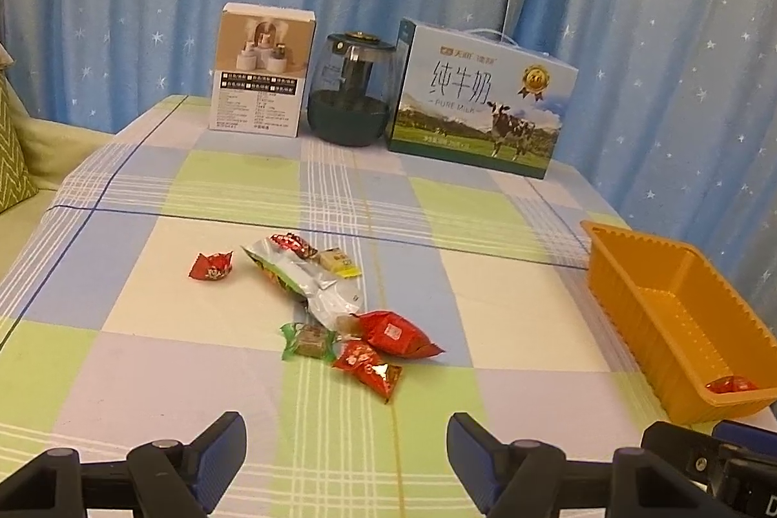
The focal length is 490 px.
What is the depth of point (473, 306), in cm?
43.9
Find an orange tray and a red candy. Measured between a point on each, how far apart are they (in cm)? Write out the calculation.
Orange tray: pixel (688, 331), depth: about 47.8 cm
Red candy: pixel (387, 331), depth: about 35.1 cm
Gap in the image plane: about 38.4 cm
Depth gap = 47.8 - 35.1 = 12.7 cm
Total distance = sqrt(gap in the image plane^2 + depth gap^2) = sqrt(38.4^2 + 12.7^2) = 40.4 cm
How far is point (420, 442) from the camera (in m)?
0.309
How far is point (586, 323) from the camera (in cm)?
44.9
